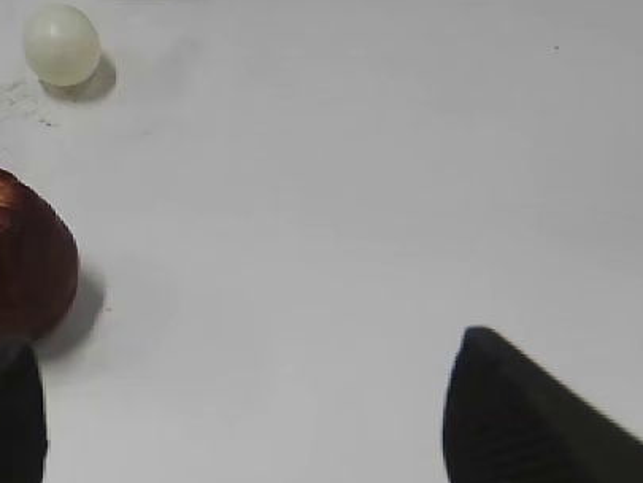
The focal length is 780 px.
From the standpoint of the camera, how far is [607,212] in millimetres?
448

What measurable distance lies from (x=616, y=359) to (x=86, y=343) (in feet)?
0.856

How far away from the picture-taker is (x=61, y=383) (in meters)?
0.379

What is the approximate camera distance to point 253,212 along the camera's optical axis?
1.469 feet

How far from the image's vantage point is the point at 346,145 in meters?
0.481

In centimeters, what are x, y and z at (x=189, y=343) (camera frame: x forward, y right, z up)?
(39.4, -6.7, -5.2)

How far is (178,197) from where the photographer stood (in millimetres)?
454

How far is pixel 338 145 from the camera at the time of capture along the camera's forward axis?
48.1 cm

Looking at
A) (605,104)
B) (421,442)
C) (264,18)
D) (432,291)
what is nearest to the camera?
(421,442)

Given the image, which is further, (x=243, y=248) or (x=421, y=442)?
(x=243, y=248)

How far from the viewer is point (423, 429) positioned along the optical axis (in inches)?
14.46

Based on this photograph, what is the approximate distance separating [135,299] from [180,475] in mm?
100

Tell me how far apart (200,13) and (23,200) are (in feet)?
0.885

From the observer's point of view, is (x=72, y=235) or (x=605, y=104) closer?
(x=72, y=235)

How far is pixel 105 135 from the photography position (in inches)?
19.16

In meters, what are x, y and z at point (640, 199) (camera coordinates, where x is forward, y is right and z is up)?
(0.454, 0.177, 0.024)

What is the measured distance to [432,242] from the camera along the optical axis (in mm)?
435

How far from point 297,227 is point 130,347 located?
114mm

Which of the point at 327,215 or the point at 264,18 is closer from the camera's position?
the point at 327,215

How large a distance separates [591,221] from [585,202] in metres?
0.014

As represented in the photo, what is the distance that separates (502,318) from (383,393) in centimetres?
7.5

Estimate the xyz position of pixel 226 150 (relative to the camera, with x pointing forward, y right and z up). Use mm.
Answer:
(480, -59, 57)

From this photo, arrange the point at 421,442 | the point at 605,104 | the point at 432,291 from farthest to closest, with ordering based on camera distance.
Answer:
the point at 605,104, the point at 432,291, the point at 421,442
